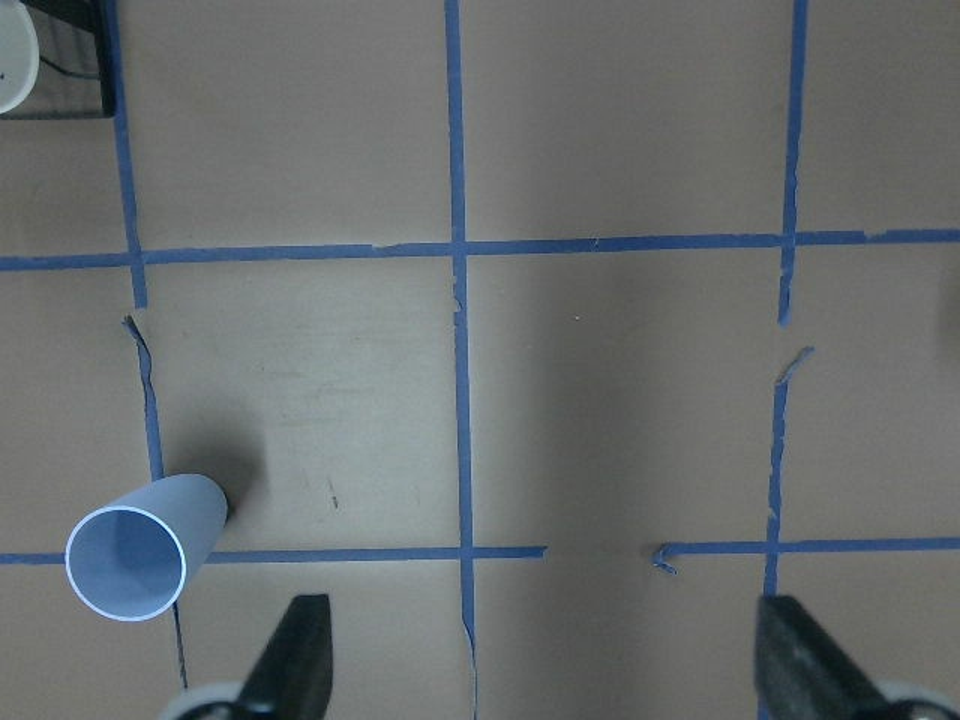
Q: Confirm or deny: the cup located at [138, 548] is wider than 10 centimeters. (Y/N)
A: N
